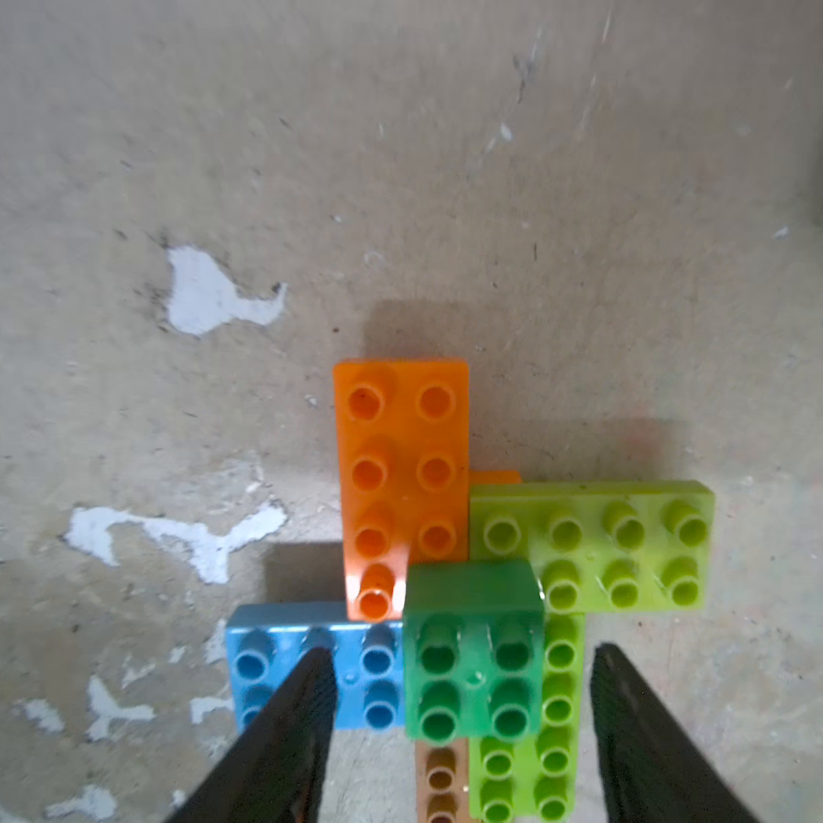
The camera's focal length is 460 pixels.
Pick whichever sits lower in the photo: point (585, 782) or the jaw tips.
Point (585, 782).
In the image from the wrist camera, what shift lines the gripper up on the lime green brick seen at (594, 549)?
Right 0.034 meters, then up 0.004 meters.
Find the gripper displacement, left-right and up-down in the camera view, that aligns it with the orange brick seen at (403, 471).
Left 0.015 meters, then up 0.024 meters.
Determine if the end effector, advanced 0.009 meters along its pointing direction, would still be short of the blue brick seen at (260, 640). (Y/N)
Y.
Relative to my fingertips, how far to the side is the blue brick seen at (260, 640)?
Left 0.053 meters.
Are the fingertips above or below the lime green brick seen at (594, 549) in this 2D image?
Below.
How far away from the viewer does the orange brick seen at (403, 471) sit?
Roughly 0.114 meters.
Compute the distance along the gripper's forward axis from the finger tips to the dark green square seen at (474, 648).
Roughly 0.008 meters.
